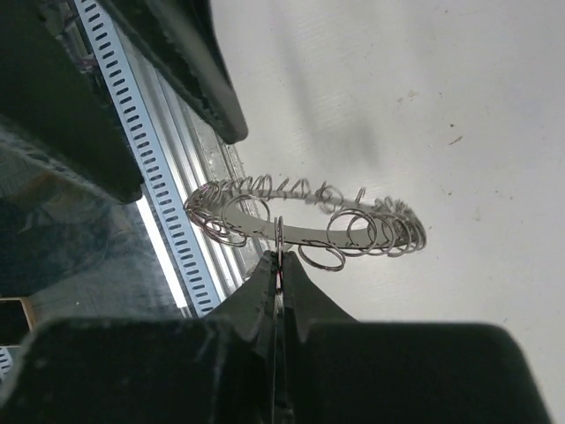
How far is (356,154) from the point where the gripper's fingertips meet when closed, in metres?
0.260

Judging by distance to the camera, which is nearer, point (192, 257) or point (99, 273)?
point (192, 257)

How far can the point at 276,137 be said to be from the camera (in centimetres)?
39.1

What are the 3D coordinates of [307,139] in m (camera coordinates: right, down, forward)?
(0.027, -0.085, 0.386)

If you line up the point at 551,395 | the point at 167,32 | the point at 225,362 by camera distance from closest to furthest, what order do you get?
the point at 225,362 → the point at 167,32 → the point at 551,395

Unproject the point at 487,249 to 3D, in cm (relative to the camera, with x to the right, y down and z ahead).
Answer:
(22.7, 3.9, 38.0)

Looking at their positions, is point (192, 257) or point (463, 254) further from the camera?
point (192, 257)

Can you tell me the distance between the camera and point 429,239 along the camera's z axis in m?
0.388

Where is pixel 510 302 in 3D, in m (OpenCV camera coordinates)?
(0.259, 0.101, 0.388)

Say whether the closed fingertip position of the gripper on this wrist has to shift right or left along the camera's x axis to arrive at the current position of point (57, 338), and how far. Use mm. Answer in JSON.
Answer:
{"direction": "left", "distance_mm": 20}

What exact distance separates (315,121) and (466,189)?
0.591 feet

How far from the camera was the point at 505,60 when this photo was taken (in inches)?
13.28

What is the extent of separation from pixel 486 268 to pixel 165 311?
0.407 meters

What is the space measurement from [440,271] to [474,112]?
0.177 m

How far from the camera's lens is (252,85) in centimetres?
38.3

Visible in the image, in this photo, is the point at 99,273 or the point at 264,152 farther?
the point at 99,273

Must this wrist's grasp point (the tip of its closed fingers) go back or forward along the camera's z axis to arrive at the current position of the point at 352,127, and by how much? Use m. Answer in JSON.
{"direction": "forward", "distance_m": 0.226}

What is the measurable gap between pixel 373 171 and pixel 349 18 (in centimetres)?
16.2

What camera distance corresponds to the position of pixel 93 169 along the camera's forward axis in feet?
0.283

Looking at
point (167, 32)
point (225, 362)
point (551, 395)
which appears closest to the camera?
point (225, 362)

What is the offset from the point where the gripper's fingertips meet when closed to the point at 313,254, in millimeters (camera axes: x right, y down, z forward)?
(38, 31, 266)

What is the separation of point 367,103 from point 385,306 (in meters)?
0.236

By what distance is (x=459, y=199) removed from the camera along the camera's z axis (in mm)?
373

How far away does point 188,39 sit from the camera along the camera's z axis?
7.6cm

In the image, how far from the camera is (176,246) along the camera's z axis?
0.445 metres

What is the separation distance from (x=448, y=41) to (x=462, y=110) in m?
0.070

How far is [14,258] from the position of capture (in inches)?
19.40
